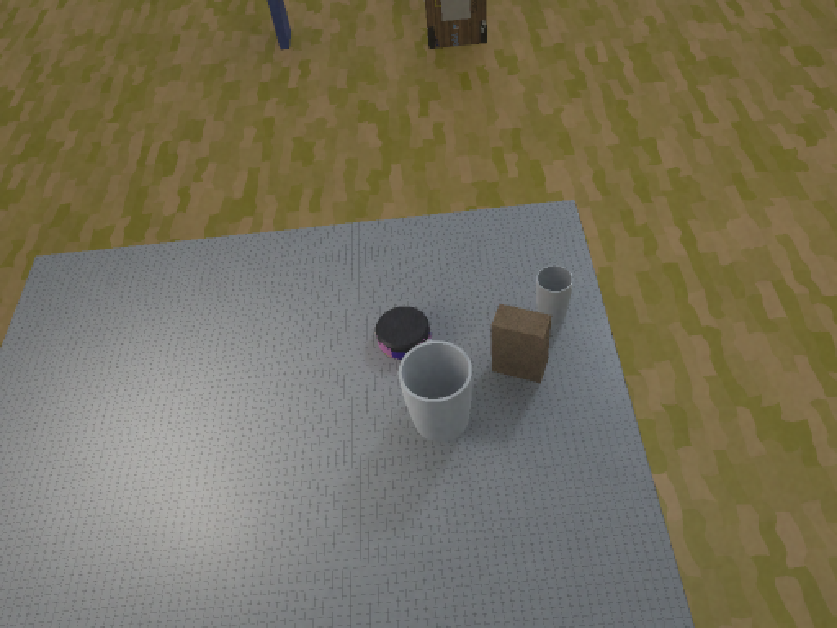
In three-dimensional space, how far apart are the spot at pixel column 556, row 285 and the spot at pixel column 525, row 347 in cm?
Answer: 16.4 centimeters
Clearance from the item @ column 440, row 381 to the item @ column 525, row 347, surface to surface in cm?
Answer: 6.1 centimeters
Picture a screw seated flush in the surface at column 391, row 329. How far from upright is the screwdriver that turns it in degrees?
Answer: 0 deg
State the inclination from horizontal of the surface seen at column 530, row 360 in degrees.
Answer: 90 deg
